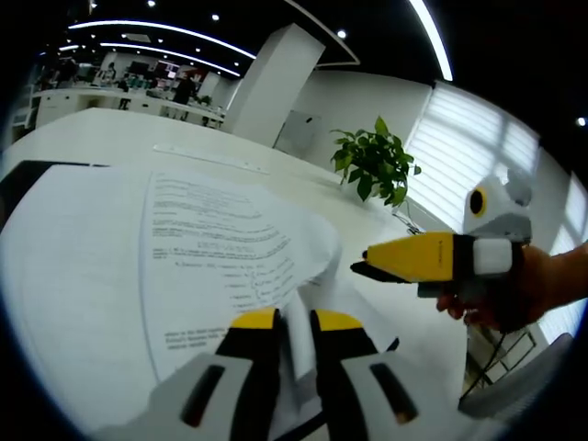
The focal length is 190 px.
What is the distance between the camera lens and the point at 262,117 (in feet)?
8.13

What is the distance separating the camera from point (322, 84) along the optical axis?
3.13 meters

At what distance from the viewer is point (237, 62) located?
4553 millimetres

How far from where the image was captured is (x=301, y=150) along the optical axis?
3200mm

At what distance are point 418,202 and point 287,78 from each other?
2.46m

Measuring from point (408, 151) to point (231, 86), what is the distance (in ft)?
20.66

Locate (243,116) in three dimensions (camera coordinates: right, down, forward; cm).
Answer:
(-72.0, -142.1, 230.4)

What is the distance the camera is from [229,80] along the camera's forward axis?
5.21 meters

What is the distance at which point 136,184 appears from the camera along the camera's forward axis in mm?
161

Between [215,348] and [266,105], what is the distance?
289.6 centimetres

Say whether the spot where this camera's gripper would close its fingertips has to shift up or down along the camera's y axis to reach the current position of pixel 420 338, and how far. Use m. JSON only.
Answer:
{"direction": "down", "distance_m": 0.084}

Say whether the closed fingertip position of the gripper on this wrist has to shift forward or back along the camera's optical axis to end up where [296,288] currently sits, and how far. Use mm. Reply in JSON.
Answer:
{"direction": "forward", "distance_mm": 30}

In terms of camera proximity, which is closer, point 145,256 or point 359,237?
point 145,256

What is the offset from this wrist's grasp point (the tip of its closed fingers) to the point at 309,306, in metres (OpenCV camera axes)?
(0.006, 0.002, 0.010)

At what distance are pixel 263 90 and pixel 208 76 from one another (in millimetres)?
4710

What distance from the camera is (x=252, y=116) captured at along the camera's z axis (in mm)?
2381

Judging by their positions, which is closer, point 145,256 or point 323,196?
point 145,256

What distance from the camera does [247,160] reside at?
52.0cm

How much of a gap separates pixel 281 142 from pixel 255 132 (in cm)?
91.7

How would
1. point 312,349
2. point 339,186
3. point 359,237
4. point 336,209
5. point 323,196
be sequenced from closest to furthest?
point 312,349
point 359,237
point 336,209
point 323,196
point 339,186

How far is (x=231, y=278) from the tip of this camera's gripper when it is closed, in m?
0.05

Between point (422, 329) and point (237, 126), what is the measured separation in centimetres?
277.2

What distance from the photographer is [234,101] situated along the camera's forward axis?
244.2 centimetres

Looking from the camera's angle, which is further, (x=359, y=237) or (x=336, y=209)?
(x=336, y=209)

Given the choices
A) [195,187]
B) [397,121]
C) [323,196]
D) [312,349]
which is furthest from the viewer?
[397,121]

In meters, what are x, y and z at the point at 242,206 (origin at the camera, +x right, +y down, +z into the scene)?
(-0.068, -0.018, 0.239)

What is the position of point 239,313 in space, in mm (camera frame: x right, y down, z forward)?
(-35, 58, 106)
